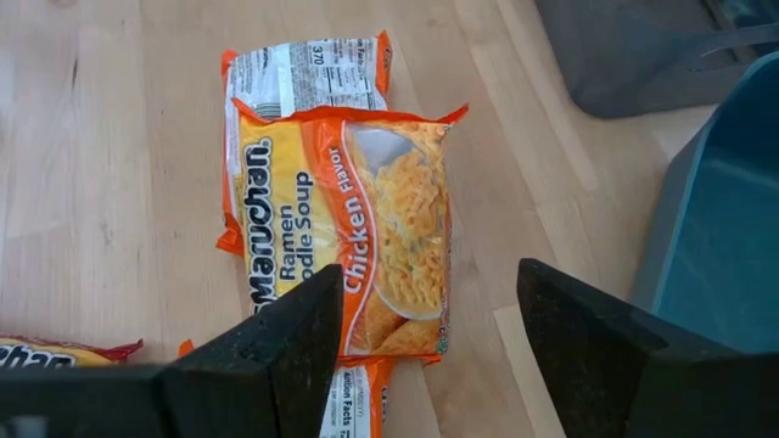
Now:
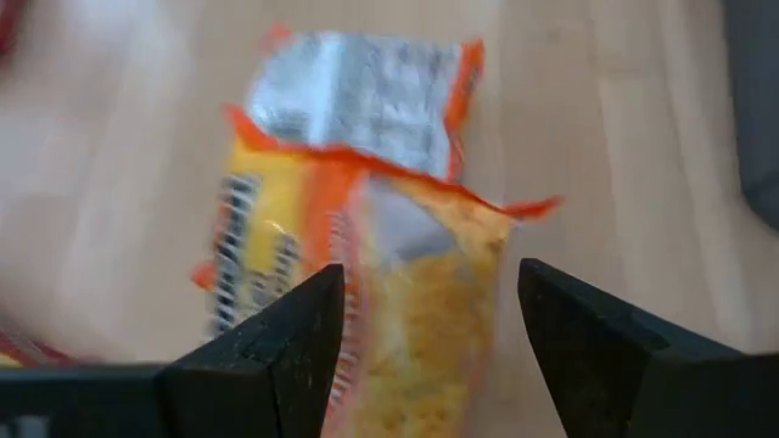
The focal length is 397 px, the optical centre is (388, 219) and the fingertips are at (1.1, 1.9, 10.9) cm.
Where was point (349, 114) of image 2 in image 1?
[311, 97]
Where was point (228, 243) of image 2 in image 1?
[254, 194]
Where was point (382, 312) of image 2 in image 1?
[379, 202]
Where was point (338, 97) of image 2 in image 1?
[300, 87]
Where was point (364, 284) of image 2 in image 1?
[363, 187]
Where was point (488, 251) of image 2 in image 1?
[435, 144]
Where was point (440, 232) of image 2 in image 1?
[402, 142]
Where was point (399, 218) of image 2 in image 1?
[375, 140]
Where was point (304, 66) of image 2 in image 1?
[265, 70]
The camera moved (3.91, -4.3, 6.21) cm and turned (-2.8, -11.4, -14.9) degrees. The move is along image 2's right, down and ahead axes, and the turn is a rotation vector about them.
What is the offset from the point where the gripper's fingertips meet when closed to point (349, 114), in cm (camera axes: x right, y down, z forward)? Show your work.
Match in image 1: (311, 97)
Lens distortion: small
Without the rotation = (311, 97) rotated by (2.8, 11.4, 14.9) degrees = (426, 71)
Disparity in x = 426 - 349 = 77 px
Pixels from centre = 426 - 388 = 38 px
Depth = (focal length * move right - pixels from centre * move ahead) / disparity = (397 * 3.91 - 38 * 6.21) / 77 = (1552.27 - 235.98) / 77 = 1316.29 / 77 = 17.1 cm
Right of the camera = (x - centre x) * depth / focal length = (349 - 388) * 17.1 / 397 = -1.7 cm
Down from the camera = (y - centre y) * depth / focal length = (114 - 219) * 17.1 / 397 = -4.5 cm
From the fingertips = (right, down, depth) - fingertips = (-1.7, -4.5, 17.1) - (1.1, 1.9, 10.9) = (-2.8, -6.4, 6.2) cm
Between the fingers? no
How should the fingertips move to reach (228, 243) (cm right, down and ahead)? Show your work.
Match in image 1: (254, 194)
Lens distortion: small
Without the rotation = (254, 194) rotated by (2.8, 11.4, 14.9) degrees = (349, 154)
Disparity in x = 349 - 228 = 121 px
Pixels from centre = 349 - 388 = -39 px
Depth = (focal length * move right - pixels from centre * move ahead) / disparity = (397 * 3.91 - (-39) * 6.21) / 121 = (1552.27 - (-242.19)) / 121 = 1794.46 / 121 = 14.8 cm
Right of the camera = (x - centre x) * depth / focal length = (228 - 388) * 14.8 / 397 = -6.0 cm
Down from the camera = (y - centre y) * depth / focal length = (243 - 219) * 14.8 / 397 = 0.9 cm
From the fingertips = (right, down, depth) - fingertips = (-6.0, 0.9, 14.8) - (1.1, 1.9, 10.9) = (-7.1, -1.0, 3.9) cm
Between the fingers? no
